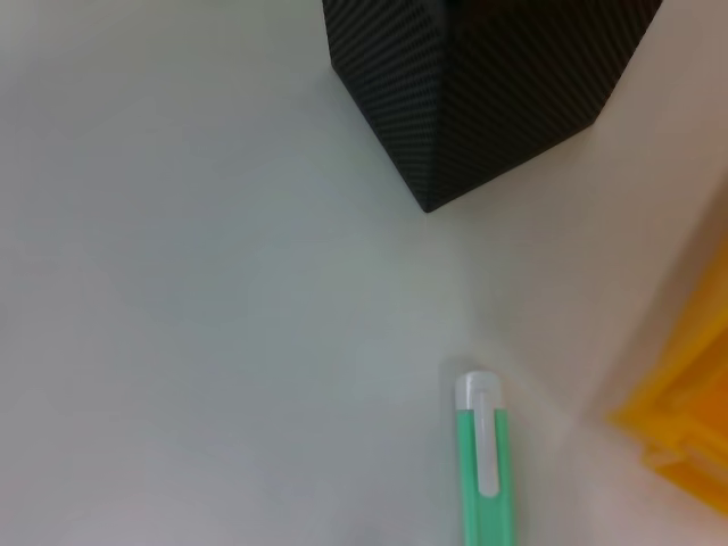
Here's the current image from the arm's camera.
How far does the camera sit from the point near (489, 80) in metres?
0.177
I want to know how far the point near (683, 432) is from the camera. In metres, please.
0.161
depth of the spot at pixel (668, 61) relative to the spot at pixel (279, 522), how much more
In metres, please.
0.043
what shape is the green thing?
long and thin, like a stick
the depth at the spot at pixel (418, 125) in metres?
0.199
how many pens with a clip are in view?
There is one.
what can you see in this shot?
A black ribbed object, a green pen-like item with a white clip, and part of a yellow-orange plastic object on a pale surface.
